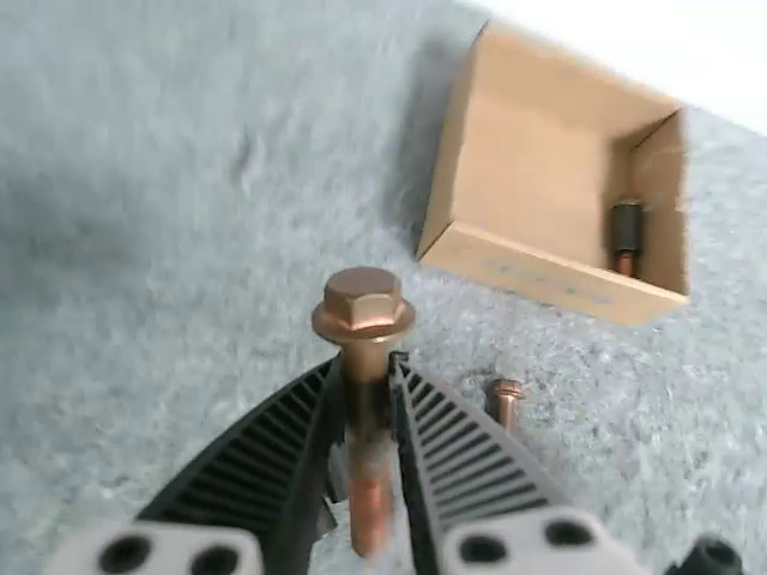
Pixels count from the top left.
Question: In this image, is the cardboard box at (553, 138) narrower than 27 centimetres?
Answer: Yes

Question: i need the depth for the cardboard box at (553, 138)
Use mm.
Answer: 384

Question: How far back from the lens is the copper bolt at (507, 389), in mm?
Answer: 307

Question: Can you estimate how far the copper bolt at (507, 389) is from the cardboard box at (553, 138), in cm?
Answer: 18.7

